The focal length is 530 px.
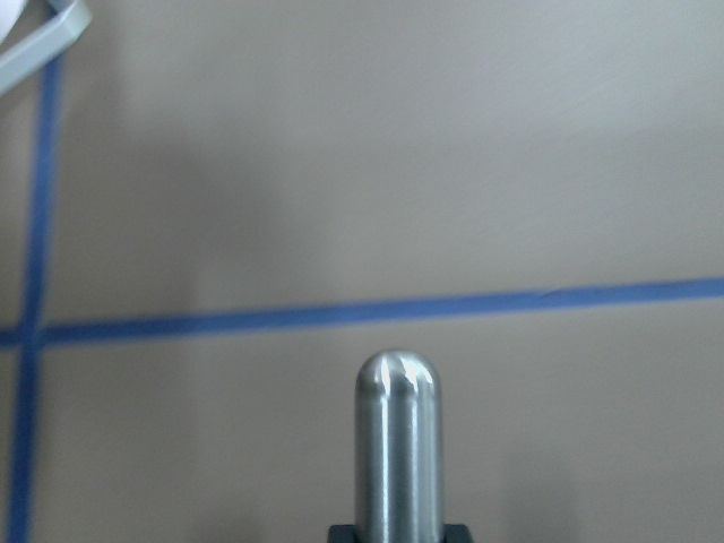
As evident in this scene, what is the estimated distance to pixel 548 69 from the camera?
10.65 inches

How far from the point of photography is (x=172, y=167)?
248 mm

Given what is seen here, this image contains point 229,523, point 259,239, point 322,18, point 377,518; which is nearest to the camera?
point 377,518

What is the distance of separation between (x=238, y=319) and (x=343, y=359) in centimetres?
5.1

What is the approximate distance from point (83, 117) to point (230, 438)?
0.543 feet

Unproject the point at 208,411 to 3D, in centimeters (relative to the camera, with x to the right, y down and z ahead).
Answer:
(-6.7, 5.9, 22.8)

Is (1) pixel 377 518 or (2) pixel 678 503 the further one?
(2) pixel 678 503

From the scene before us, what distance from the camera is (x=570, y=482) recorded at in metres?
0.232

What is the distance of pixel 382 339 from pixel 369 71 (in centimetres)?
13.4

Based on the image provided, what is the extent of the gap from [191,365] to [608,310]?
0.634 feet

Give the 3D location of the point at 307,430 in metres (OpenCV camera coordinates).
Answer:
(-0.024, 0.068, 0.229)

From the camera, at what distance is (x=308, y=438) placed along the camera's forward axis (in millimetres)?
229

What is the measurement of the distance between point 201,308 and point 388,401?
0.133 metres

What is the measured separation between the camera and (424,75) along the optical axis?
0.871 feet

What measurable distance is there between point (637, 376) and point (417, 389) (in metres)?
0.155

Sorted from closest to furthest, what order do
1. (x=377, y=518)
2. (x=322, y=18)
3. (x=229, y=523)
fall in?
(x=377, y=518)
(x=229, y=523)
(x=322, y=18)

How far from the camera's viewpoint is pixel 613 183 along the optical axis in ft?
0.856

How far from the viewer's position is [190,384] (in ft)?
0.755

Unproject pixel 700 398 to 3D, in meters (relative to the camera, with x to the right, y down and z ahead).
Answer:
(0.157, 0.058, 0.243)

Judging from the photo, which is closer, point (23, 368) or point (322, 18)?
point (23, 368)

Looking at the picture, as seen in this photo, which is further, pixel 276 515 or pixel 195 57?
pixel 195 57

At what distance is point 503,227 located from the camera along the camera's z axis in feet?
0.830

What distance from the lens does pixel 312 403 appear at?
23.2cm
